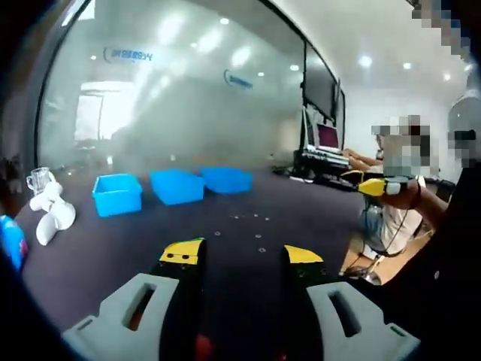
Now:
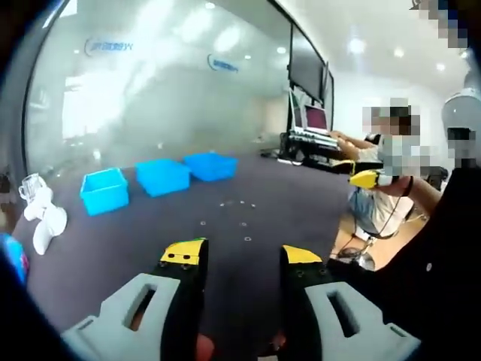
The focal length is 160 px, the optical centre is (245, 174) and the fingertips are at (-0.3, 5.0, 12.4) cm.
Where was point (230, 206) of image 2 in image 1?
[244, 219]
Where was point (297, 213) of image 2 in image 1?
[310, 227]
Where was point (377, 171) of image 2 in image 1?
[386, 179]
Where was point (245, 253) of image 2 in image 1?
[258, 262]
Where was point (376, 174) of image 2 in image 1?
[385, 182]
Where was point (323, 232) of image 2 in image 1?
[333, 246]
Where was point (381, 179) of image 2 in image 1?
[389, 187]
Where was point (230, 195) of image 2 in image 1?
[244, 209]
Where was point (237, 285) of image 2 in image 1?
[247, 291]
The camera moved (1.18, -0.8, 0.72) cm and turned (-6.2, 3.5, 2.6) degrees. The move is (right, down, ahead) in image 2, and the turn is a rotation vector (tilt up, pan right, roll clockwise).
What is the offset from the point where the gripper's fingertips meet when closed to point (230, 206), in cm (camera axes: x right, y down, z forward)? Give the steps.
In image 1: (244, 219)
Lens distortion: small
With the camera's turn undone = (244, 219) rotated by (6.2, -3.5, -2.6) degrees = (236, 201)
Parallax in x = 236 - 230 = 6 px, too small to triangulate
Depth ≈ 32.8 cm
Right of the camera ≈ -3.2 cm
Down from the camera ≈ 6.8 cm
Offset = (right, down, depth) - fingertips = (-3.2, 6.8, 32.8) - (-0.3, 5.0, 12.4) = (-2.9, 1.8, 20.4) cm
Between the fingers? no
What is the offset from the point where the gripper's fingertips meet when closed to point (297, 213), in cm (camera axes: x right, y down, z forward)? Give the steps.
In image 1: (310, 227)
Lens distortion: small
With the camera's turn undone = (310, 227) rotated by (6.2, -3.5, -2.6) degrees = (299, 205)
Parallax in y = 205 - 213 = -8 px, too small to triangulate
Depth ≈ 31.3 cm
Right of the camera ≈ 10.9 cm
Down from the camera ≈ 8.1 cm
Offset = (right, down, depth) - fingertips = (10.9, 8.1, 31.3) - (-0.3, 5.0, 12.4) = (11.2, 3.1, 18.9) cm
Between the fingers? no
